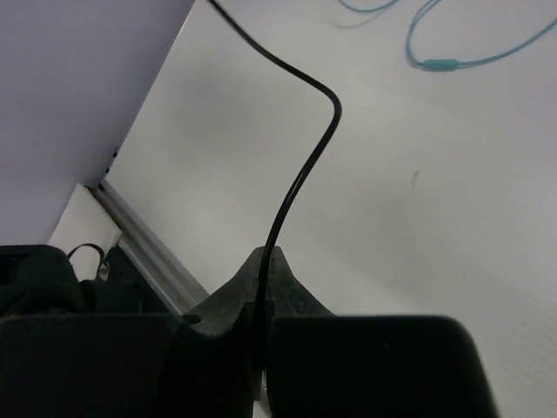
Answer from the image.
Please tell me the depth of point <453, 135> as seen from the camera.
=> Close to 25 cm.
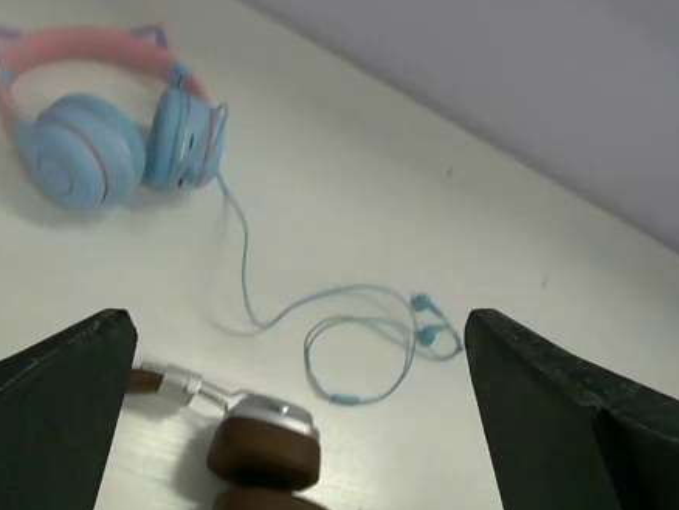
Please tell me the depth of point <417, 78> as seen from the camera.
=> Close to 75 cm.
